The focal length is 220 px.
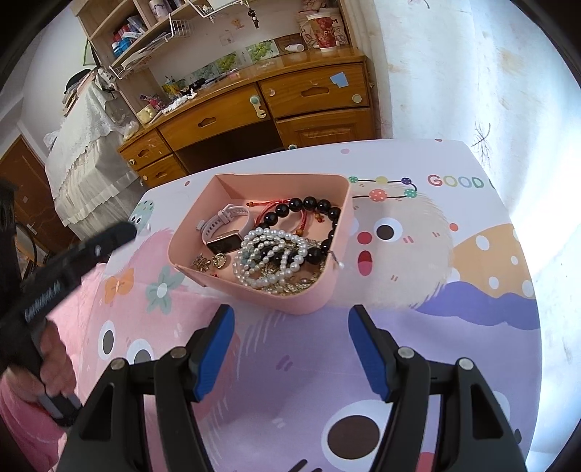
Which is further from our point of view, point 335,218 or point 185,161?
point 185,161

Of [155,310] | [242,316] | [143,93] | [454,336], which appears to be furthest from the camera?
[143,93]

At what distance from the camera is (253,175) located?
0.240 metres

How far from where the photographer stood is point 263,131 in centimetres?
87.6

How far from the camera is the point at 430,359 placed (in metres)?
0.133

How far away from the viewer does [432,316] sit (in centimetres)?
15.0

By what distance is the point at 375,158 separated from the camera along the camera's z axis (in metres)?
0.265

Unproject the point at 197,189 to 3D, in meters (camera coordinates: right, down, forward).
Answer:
(-0.165, -0.107, 0.356)

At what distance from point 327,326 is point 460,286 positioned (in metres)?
0.125

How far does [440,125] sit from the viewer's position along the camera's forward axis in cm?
27.4

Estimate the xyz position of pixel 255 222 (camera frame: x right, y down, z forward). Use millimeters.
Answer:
(-41, -31, 248)

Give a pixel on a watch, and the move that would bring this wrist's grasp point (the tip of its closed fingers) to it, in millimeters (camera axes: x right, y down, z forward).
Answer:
(223, 236), offset (-74, -51, 100)

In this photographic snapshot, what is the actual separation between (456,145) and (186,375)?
394 mm

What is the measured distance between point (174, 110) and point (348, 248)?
85.9cm

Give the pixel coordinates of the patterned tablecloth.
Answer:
(454, 327)

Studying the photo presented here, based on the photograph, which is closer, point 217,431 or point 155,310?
point 217,431

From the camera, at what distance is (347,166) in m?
0.271

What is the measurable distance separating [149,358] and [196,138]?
0.837 meters

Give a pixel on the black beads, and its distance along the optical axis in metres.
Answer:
(309, 207), 0.231 metres

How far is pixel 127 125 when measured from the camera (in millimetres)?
759
